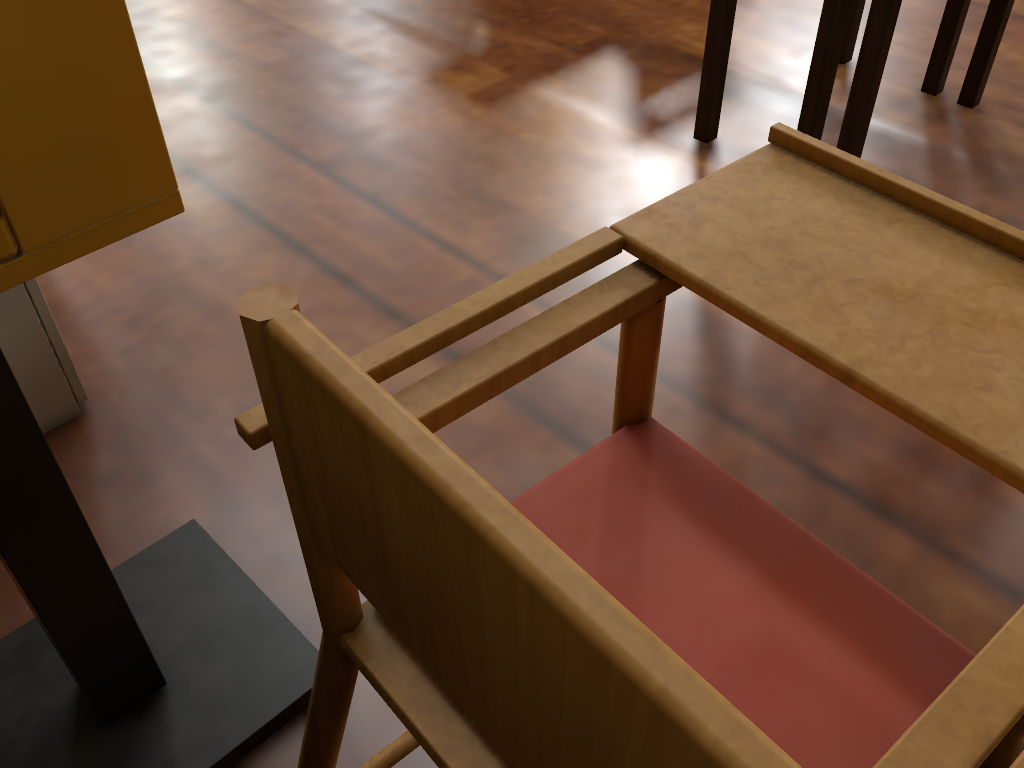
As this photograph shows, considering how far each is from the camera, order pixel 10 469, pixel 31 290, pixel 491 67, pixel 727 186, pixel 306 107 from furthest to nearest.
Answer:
pixel 491 67 → pixel 306 107 → pixel 31 290 → pixel 10 469 → pixel 727 186

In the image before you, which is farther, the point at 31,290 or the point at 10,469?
the point at 31,290

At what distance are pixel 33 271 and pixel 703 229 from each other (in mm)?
478

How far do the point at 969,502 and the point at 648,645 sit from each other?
1247 mm

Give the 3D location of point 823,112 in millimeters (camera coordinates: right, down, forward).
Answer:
(638, -556, 1961)

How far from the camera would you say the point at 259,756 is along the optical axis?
3.741 feet

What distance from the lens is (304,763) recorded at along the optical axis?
79.5 centimetres

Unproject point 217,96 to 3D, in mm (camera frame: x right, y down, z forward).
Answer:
(-739, -722, 2402)

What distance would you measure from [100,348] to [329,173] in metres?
0.67

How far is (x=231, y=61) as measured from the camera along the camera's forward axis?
255.1cm

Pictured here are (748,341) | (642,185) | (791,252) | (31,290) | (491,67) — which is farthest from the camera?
(491,67)

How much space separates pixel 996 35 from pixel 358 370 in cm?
223.8

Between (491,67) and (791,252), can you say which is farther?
(491,67)

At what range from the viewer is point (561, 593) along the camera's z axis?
0.35 m

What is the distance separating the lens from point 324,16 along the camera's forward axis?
9.069ft

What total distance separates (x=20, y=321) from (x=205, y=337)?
34.6 centimetres

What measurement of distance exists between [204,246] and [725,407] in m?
1.08

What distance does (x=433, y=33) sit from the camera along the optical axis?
8.751 feet

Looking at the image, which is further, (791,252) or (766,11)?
(766,11)

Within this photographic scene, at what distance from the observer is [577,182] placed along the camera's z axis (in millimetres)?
2081

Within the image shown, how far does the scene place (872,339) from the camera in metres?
0.61

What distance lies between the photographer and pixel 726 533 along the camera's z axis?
0.70 meters

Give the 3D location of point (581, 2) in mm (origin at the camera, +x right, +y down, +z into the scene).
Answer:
(205, -1123, 2816)
